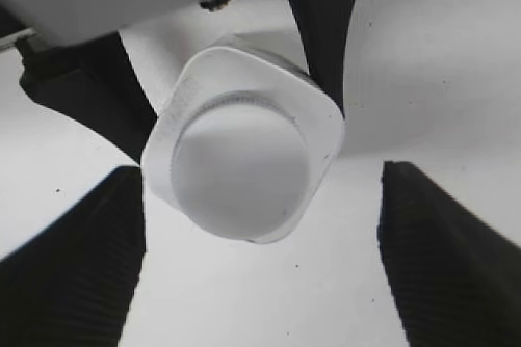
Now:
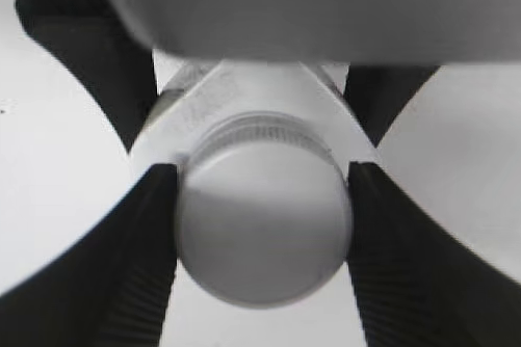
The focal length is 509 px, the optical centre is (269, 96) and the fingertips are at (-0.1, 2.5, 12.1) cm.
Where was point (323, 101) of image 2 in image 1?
[267, 72]
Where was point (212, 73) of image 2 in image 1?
[178, 83]
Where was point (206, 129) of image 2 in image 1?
[183, 122]
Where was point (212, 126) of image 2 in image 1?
[186, 118]
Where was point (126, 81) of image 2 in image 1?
[123, 114]
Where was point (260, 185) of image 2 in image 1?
[226, 131]
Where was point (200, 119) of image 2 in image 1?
[178, 119]
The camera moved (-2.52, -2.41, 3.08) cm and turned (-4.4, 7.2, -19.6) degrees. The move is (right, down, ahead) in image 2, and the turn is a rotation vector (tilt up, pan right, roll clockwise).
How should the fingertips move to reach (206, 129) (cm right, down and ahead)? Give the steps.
In image 1: (183, 122)
Lens distortion: small
Corrected for the turn = (183, 122) rotated by (4.4, -7.2, 19.6) degrees = (119, 41)
Shift in y = 41 − 129 = -88 px
Pixels from centre = 41 − 96 = -55 px
Depth = (focal length × move down − pixels from centre × move ahead) / shift = (509 × (-2.41) − (-55) × 3.08) / (-88) = (-1226.69 − (-169.4)) / (-88) = -1057.29 / (-88) = 12.0 cm
Right of the camera = (x − centre x) × depth / focal length = (206 − 269) × 12.0 / 509 = -1.5 cm
Down from the camera = (y − centre y) × depth / focal length = (129 − 96) × 12.0 / 509 = 0.8 cm
Offset = (right, down, depth) − fingertips = (-1.5, 0.8, 12.0) − (-0.1, 2.5, 12.1) = (-1.4, -1.7, -0.1) cm
Between the fingers? maybe
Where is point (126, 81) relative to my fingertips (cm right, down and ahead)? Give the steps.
In image 1: (123, 114)
Lens distortion: small
Corrected for the turn = (123, 114) rotated by (4.4, -7.2, 19.6) degrees = (61, 12)
Shift in y = 12 − 81 = -69 px
Pixels from centre = 12 − 96 = -84 px
Depth = (focal length × move down − pixels from centre × move ahead) / shift = (509 × (-2.41) − (-84) × 3.08) / (-69) = (-1226.69 − (-258.72)) / (-69) = -967.97 / (-69) = 14.0 cm
Right of the camera = (x − centre x) × depth / focal length = (126 − 269) × 14.0 / 509 = -3.9 cm
Down from the camera = (y − centre y) × depth / focal length = (81 − 96) × 14.0 / 509 = -0.4 cm
Offset = (right, down, depth) − fingertips = (-3.9, -0.4, 14.0) − (-0.1, 2.5, 12.1) = (-3.8, -2.9, 1.9) cm
Between the fingers? no
